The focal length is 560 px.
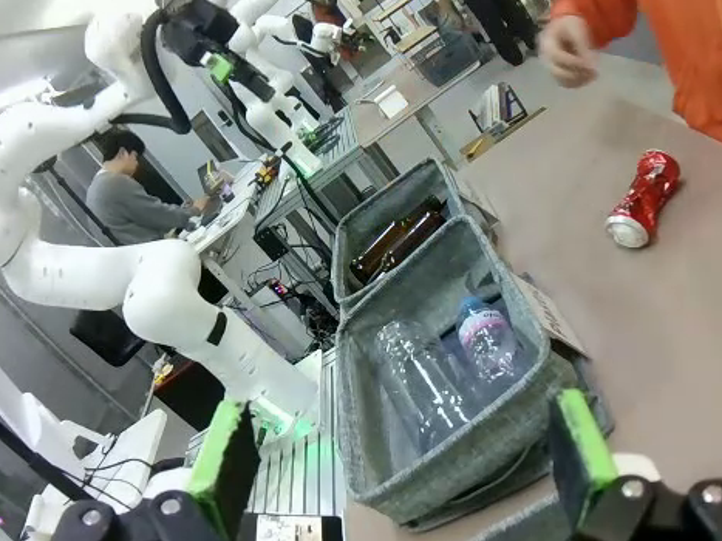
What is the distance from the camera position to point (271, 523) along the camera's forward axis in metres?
0.719

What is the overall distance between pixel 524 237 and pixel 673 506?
66.6 cm

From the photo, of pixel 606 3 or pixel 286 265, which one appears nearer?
pixel 606 3

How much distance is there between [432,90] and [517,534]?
6.785 feet

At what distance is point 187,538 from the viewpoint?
0.299ft

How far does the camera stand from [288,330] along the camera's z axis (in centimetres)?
258.2

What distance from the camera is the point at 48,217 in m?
4.135

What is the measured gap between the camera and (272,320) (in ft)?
8.420

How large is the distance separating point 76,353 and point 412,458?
4.012 m

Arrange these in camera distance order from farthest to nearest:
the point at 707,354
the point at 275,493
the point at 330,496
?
the point at 275,493 > the point at 330,496 > the point at 707,354

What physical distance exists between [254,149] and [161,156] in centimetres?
218.8

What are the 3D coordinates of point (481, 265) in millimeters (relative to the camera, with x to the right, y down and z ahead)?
(145, -6, 659)

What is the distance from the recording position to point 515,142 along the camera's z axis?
96.6 cm

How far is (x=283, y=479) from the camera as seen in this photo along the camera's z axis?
91.8 centimetres

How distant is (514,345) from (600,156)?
387 millimetres

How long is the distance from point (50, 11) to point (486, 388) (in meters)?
4.171

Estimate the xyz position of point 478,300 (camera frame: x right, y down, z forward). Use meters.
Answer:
(0.138, 0.036, 0.646)

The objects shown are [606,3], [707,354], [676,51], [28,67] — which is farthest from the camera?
[28,67]

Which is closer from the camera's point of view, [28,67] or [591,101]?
[591,101]

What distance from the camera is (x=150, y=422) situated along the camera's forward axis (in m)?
1.164

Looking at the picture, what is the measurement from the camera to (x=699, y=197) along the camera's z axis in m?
0.550

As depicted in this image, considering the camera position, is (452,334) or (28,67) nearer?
(452,334)

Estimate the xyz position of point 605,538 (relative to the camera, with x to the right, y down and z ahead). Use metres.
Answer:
(0.042, 0.048, 0.084)
